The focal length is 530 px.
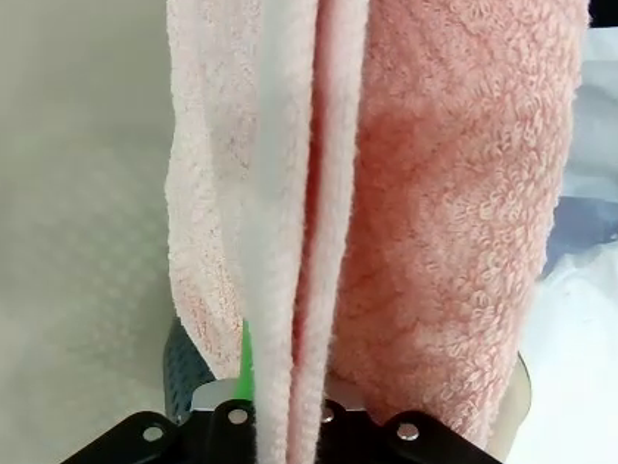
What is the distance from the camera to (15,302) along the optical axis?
1.665 ft

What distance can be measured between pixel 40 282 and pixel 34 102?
190mm

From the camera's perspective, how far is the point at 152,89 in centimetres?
49.0

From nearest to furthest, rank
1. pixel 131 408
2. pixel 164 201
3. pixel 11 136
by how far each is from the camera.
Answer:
1. pixel 11 136
2. pixel 164 201
3. pixel 131 408

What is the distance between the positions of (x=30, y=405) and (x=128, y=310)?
181 millimetres

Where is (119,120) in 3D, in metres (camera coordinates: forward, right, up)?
(0.488, -0.183, 0.109)

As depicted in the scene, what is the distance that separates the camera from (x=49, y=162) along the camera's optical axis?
475mm

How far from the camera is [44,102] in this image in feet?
1.489

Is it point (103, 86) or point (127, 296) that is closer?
point (103, 86)

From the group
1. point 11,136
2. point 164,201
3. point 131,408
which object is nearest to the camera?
point 11,136

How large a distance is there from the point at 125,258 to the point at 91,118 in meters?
0.152

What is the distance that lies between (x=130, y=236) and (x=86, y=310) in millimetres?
99

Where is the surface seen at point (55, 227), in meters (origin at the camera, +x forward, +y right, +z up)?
(0.499, -0.257, 0.003)

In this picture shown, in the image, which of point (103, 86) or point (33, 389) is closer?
point (103, 86)

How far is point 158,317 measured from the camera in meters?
0.577

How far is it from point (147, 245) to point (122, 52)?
0.662 ft

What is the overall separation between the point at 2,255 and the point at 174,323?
20.6cm

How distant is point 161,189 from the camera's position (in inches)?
20.84

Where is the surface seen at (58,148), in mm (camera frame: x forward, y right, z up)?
(474, -243, 81)

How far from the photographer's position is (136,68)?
0.477 m

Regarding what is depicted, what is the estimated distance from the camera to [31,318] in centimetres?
52.1

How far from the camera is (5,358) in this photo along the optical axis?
523 millimetres

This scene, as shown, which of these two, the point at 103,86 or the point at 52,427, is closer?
the point at 103,86
